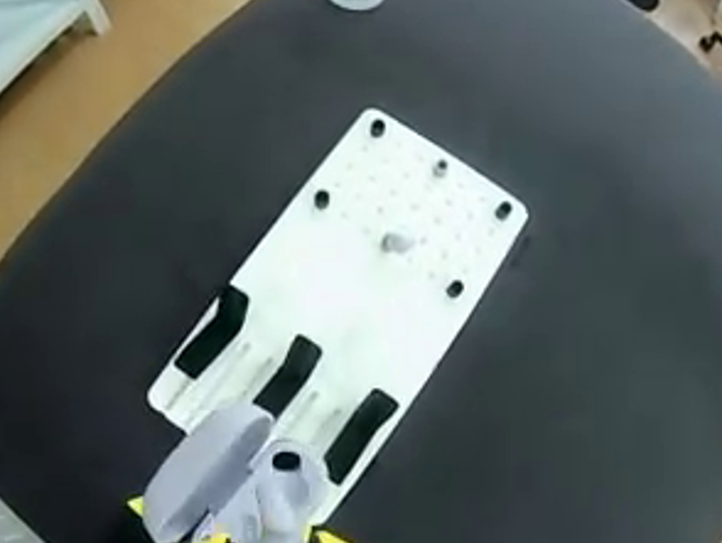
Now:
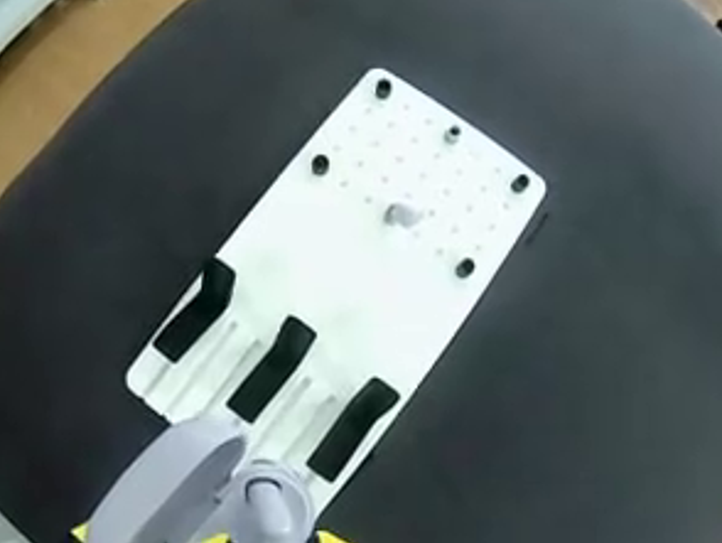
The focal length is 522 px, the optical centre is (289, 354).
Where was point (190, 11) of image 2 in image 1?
[198, 55]
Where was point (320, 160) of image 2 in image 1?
[321, 195]
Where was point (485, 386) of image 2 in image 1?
[476, 396]
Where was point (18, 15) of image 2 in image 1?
[22, 51]
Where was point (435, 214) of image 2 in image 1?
[427, 241]
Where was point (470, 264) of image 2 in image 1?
[459, 285]
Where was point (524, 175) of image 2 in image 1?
[507, 203]
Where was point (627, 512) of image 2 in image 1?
[615, 509]
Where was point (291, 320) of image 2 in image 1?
[299, 339]
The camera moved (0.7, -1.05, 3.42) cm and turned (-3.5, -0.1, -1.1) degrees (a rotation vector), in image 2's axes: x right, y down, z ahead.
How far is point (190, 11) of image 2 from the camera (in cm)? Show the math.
Same point in image 1: (198, 55)
Lens distortion: too large to triangulate
Depth by eye ≈ 36.8 cm
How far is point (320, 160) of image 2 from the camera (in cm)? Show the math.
Same point in image 1: (321, 195)
Lens distortion: too large to triangulate
Depth by eye ≈ 33.3 cm
